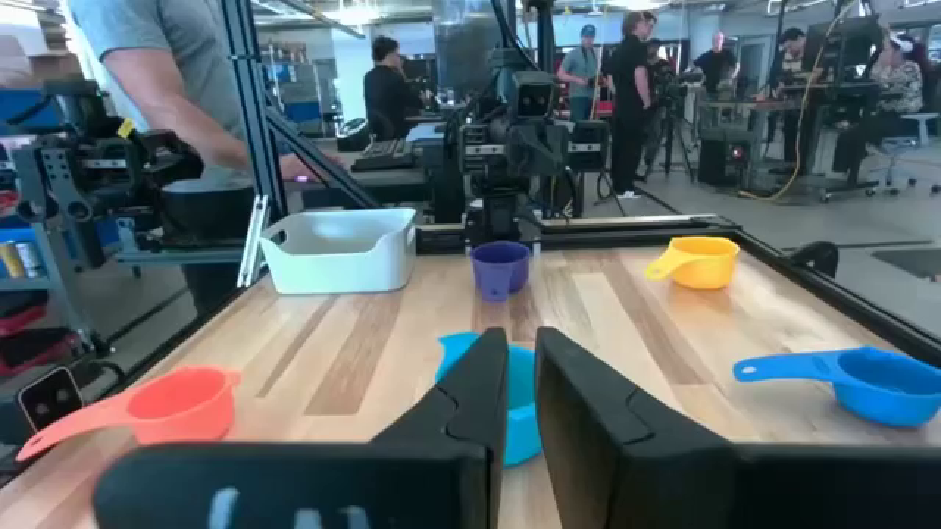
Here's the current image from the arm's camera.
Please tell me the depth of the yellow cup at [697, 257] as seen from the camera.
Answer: 23 inches from the camera.
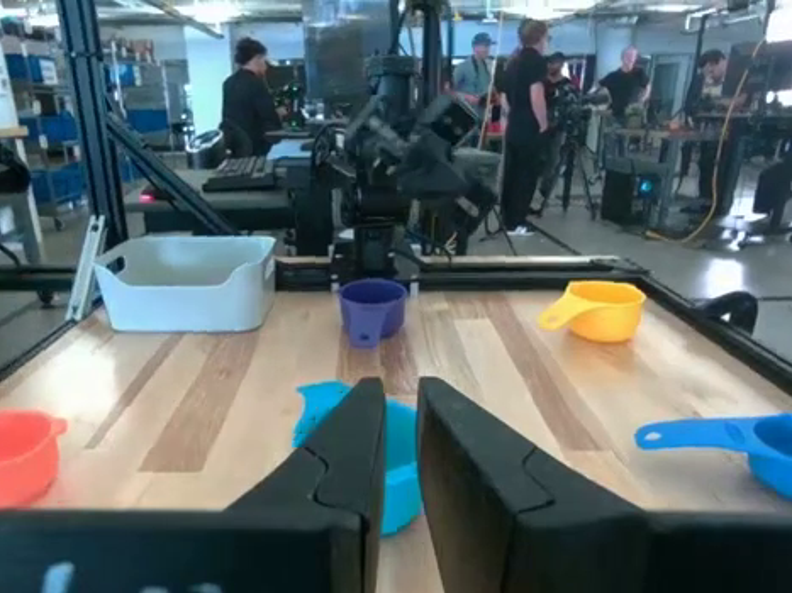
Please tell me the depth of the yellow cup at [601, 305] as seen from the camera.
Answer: 23 inches from the camera.
